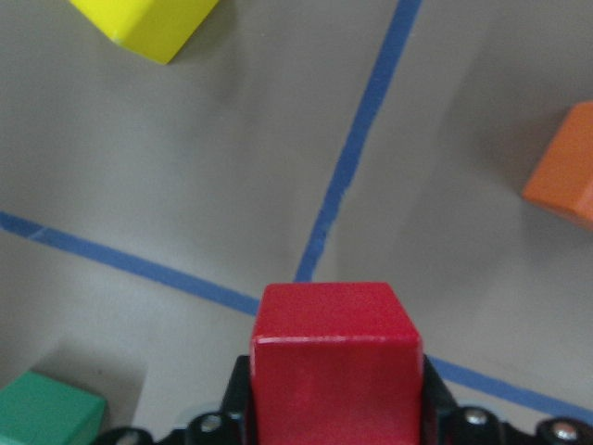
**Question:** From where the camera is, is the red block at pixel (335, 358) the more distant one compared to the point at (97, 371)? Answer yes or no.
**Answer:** No

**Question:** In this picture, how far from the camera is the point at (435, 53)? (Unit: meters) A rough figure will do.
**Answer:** 0.21 m from the camera.

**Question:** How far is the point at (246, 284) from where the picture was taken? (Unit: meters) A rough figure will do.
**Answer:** The point at (246, 284) sits about 0.24 m away.

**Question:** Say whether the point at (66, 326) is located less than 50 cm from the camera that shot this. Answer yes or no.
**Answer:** Yes

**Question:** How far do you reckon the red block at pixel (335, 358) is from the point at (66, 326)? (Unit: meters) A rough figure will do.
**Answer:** Around 0.20 m, point to point.

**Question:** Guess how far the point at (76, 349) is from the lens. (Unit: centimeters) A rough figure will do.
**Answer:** I'd say 26 cm.

